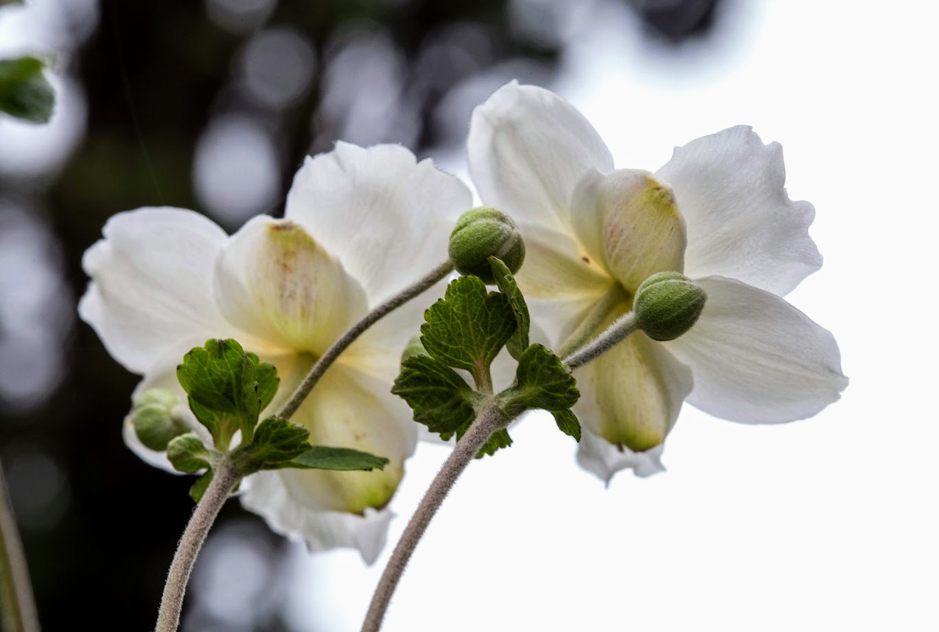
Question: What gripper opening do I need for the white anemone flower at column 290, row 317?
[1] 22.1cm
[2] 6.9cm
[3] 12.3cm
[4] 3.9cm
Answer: 2

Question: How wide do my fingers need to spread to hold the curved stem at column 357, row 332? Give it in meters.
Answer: 0.002m.

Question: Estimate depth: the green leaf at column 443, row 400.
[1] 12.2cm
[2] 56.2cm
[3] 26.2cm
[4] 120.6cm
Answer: 3

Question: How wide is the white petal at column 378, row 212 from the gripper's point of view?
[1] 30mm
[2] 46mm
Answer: 1

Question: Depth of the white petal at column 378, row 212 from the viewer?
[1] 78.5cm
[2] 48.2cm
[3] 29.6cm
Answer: 3

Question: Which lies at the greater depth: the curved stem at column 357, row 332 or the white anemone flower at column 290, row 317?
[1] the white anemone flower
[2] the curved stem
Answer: 1

